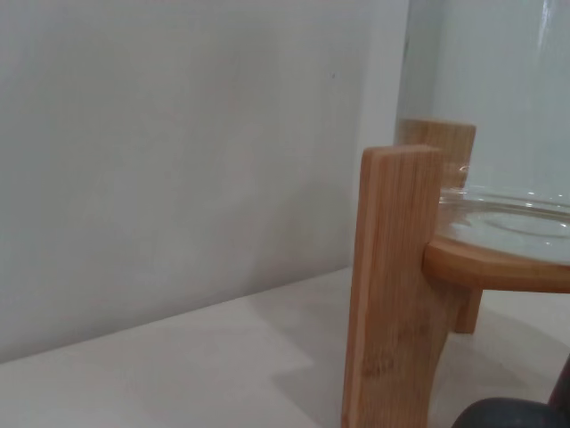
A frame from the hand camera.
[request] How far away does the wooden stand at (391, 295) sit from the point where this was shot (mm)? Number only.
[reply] 236
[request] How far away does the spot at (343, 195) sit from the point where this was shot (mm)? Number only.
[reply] 471
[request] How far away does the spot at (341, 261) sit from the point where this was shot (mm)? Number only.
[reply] 493
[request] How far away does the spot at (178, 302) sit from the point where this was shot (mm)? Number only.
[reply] 396
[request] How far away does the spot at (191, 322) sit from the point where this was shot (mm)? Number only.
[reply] 373
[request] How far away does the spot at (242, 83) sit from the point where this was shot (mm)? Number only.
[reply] 377
